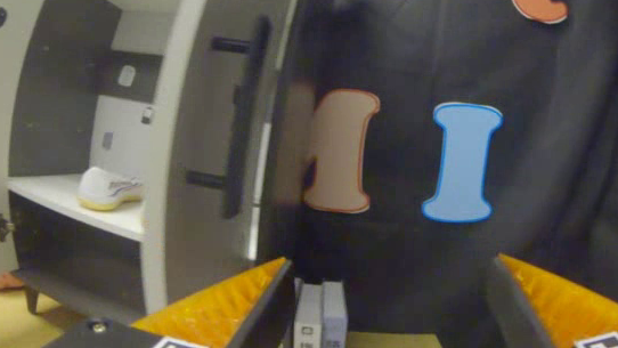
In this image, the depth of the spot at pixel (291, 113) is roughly 50 centimetres.
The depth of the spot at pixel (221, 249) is 34 centimetres.
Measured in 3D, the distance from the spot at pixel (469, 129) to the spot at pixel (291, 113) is 48 centimetres.
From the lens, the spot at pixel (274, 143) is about 45 centimetres away.
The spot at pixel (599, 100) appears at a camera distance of 67 centimetres.
